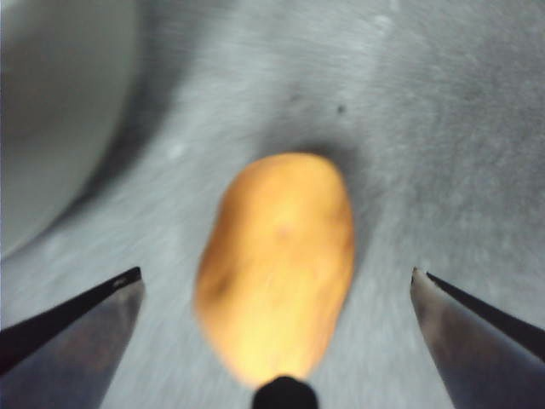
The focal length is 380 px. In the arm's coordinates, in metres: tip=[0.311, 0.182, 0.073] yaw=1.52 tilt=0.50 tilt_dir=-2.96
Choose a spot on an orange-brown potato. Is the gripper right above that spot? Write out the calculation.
Orange-brown potato: at (277, 260)
Going straight down, the gripper lands at: (279, 277)
Gap right in the image ≈ -0.001 m
Gap up in the image ≈ 0.006 m
Image right, in the arm's axes = (cos(yaw), sin(yaw)) = (cos(1.52), sin(1.52)) = (0.051, 0.999)
Image up, in the arm's axes = (-sin(yaw), cos(yaw)) = (-0.999, 0.051)
Move = gap right × image right + gap up × image up = -0.001 × (0.051, 0.999) + 0.006 × (-0.999, 0.051) = (-0.006, -0.001) m
Target = tip + move = (0.311, 0.182) + (-0.006, -0.001) = (0.305, 0.181) m
Distance to move = √((-0.006)² + (-0.001)²) = 0.006 m
Lined up (within 0.02 m)? 0.006 < 0.02, so yes
